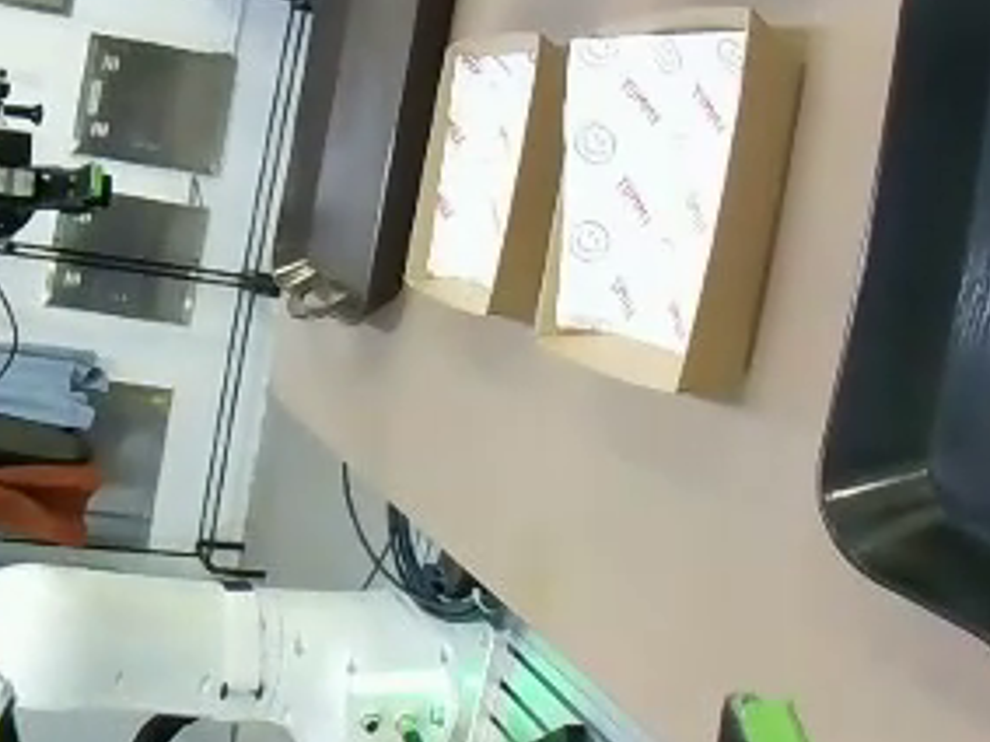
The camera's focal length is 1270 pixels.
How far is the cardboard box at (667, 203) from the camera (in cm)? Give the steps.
Real span ≈ 14.9 cm
Edge pixels: (647, 384), (689, 16)
Span in the image = √((689 − 647)² + (384 − 16)²) = 370 px
Depth = focal length × real span / span in the image = 1270 × 14.9 / 370 = 51.1 cm
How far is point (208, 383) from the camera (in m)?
4.446
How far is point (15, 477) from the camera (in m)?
4.129
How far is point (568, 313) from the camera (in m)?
0.554
